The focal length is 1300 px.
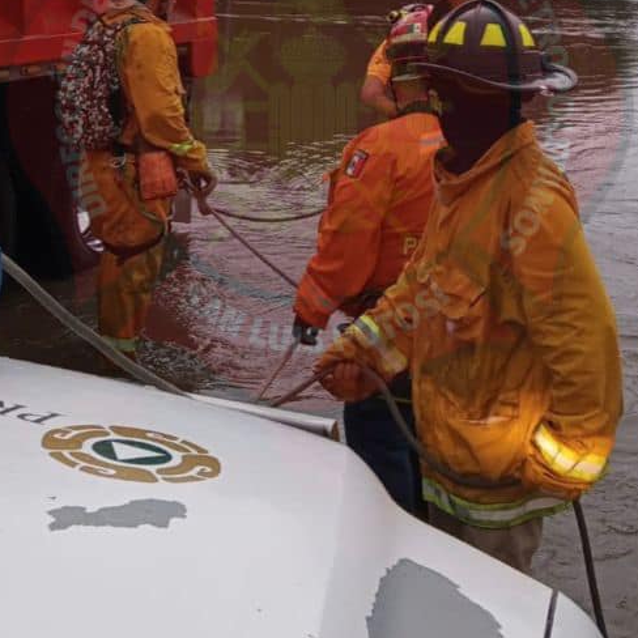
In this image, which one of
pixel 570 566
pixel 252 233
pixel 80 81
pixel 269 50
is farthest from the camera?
pixel 269 50

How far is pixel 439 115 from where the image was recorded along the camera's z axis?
270cm

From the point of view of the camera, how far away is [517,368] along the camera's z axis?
274 cm

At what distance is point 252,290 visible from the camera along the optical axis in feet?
24.5

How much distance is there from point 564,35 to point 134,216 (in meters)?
23.1

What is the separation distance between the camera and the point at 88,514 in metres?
1.76

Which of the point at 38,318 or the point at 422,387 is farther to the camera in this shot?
the point at 38,318

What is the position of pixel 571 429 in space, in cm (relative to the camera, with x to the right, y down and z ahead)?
(49, 21, 257)

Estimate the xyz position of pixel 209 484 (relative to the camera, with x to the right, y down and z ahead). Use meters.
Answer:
(-0.16, 0.24, 1.94)

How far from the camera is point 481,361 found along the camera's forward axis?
2760 mm

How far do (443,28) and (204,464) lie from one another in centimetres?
110

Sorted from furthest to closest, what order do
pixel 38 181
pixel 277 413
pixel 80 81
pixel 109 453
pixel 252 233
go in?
pixel 252 233 > pixel 38 181 > pixel 80 81 > pixel 277 413 > pixel 109 453

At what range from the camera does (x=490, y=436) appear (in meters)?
2.74

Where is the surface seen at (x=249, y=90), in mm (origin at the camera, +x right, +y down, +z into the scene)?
(-875, -2850, 16138)

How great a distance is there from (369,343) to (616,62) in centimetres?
1967

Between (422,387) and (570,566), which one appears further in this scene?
(570,566)

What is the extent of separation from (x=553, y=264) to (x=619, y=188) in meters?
8.49

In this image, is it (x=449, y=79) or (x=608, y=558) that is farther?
(x=608, y=558)

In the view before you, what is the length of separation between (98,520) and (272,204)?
808cm

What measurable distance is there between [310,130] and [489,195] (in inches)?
430

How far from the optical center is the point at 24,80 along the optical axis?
251 inches

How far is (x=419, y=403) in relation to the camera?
2913mm

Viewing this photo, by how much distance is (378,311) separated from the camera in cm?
311
